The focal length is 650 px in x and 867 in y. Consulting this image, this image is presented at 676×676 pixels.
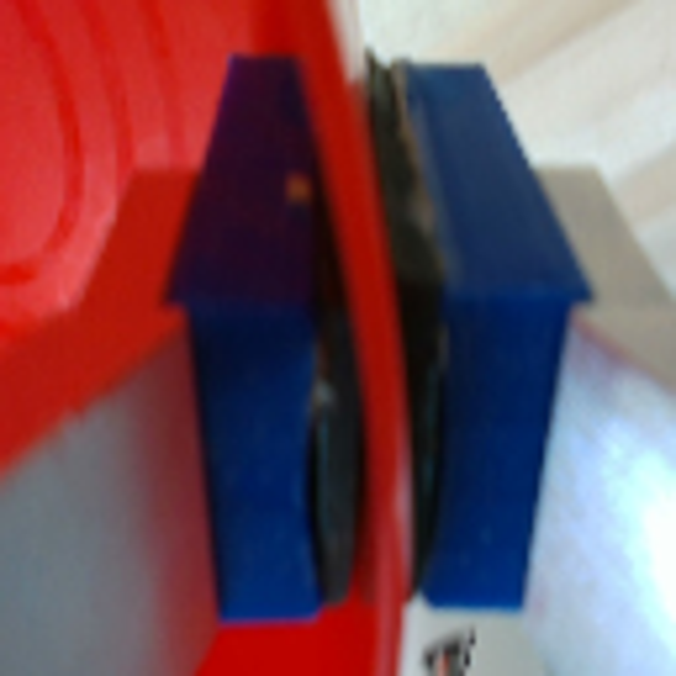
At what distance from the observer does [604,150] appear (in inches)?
14.67

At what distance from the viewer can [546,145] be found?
0.371 metres

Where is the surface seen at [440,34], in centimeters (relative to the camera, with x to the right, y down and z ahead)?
(5.3, -11.7, 34.1)

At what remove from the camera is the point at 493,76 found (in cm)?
35.2

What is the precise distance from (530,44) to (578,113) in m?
0.043

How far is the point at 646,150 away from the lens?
373 millimetres

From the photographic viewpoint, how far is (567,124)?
0.365 metres

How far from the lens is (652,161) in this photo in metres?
0.376

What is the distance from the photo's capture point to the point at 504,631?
0.577 m

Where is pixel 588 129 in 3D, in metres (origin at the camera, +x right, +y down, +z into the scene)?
(0.139, -0.086, 0.367)

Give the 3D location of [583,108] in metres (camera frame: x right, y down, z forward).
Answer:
(0.134, -0.094, 0.361)

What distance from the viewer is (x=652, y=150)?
1.224 ft

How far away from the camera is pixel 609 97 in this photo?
35.8 centimetres
